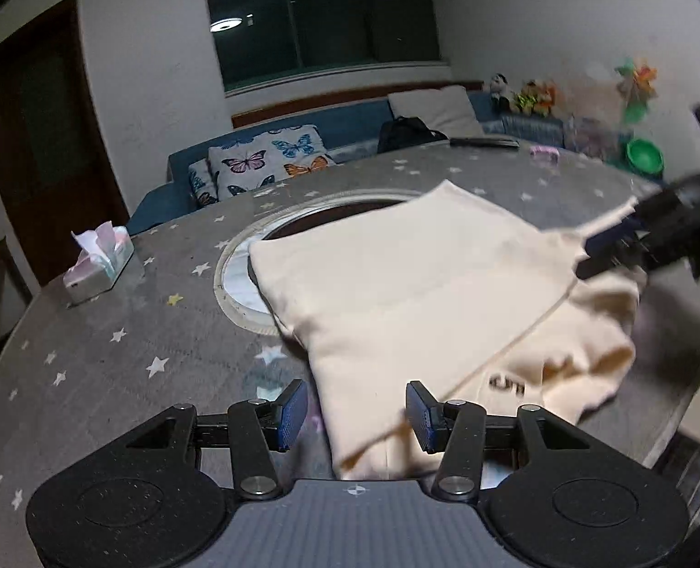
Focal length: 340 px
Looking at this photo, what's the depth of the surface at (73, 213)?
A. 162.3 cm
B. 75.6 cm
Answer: A
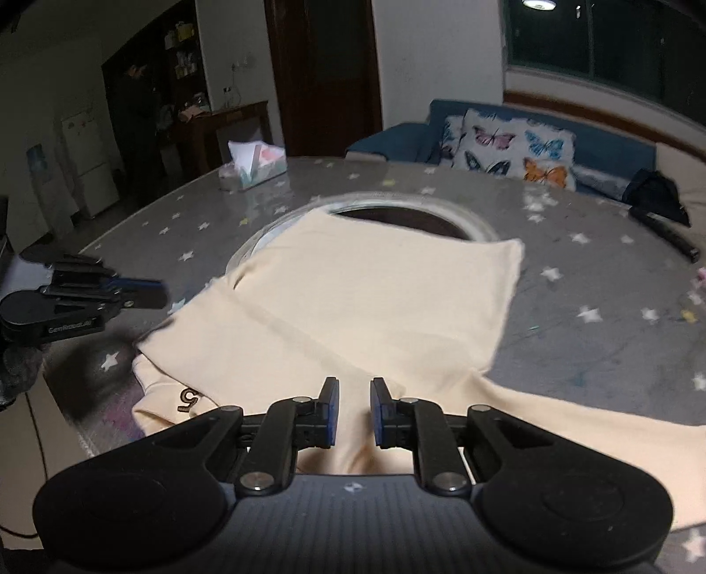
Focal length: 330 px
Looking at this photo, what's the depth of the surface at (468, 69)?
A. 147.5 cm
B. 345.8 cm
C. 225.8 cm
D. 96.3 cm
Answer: A
